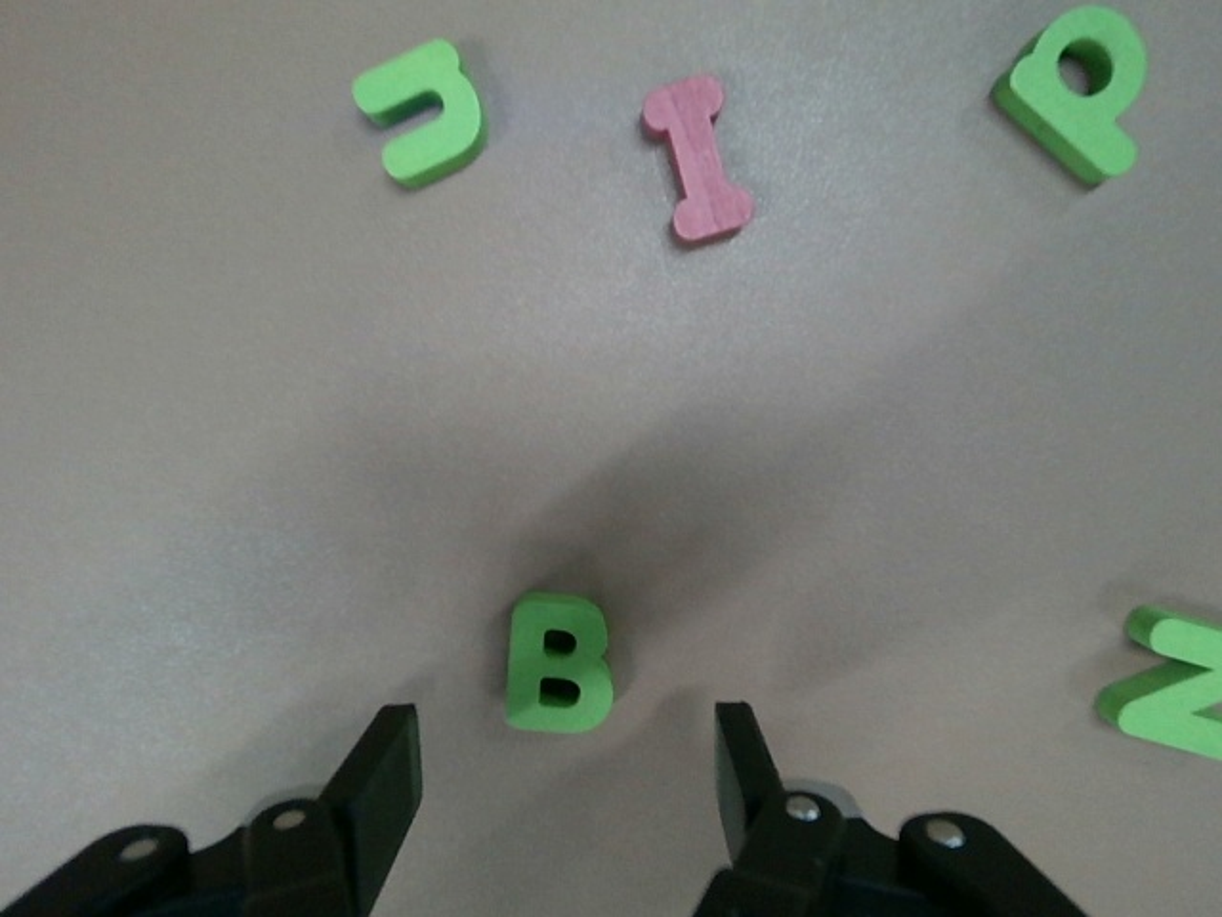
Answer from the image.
**How broad is the green letter at (562, 692) (centimetres)?**
2.2

**What's the camera depth reading for the green letter at (562, 692) (centimetres)?**
17.5

**Give an estimate of the overall length of the green letter at (562, 692). [centimetres]**
3.2

